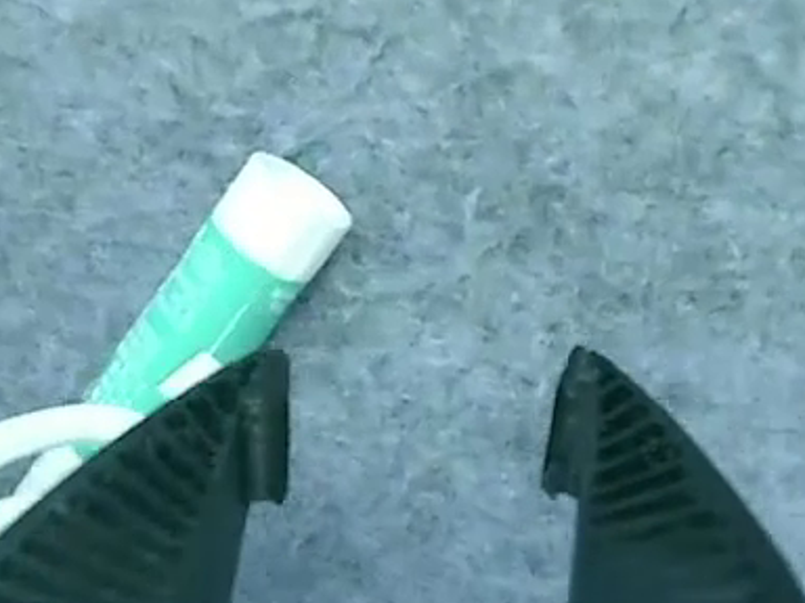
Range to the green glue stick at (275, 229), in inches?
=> It's about 5.8 in away.
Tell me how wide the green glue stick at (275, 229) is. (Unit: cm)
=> Around 1.9 cm across.
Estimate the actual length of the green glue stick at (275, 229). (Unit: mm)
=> I make the green glue stick at (275, 229) about 48 mm.
